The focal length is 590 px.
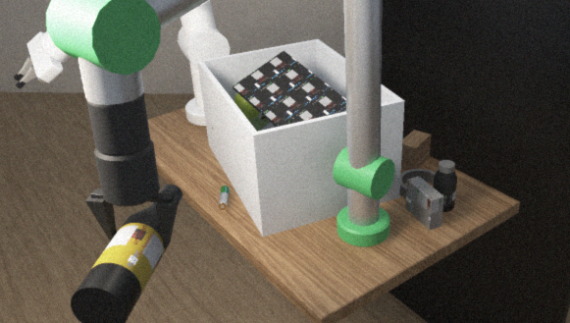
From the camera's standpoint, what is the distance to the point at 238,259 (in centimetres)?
244.1

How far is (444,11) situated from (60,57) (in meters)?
0.96

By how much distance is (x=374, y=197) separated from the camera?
1021 millimetres

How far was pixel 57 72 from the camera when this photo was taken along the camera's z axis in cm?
131.9

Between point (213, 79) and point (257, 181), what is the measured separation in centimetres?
29.3

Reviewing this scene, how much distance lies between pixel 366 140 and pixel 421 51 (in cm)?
77.5

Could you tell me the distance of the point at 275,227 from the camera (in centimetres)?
112.2

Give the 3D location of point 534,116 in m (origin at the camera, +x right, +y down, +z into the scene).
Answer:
(0.610, -0.110, 1.418)

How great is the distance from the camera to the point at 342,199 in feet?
3.78

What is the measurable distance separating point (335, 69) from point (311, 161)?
0.34m

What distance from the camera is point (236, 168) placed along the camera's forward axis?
3.937ft

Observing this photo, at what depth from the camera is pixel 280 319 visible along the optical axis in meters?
2.14

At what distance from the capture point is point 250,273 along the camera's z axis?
7.755 ft

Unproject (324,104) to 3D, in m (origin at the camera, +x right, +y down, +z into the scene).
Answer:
(0.082, -0.118, 1.216)

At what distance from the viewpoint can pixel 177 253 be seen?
8.198 ft

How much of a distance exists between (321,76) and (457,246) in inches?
21.66

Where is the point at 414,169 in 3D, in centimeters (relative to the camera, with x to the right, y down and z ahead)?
(27.9, 1.7, 125.4)
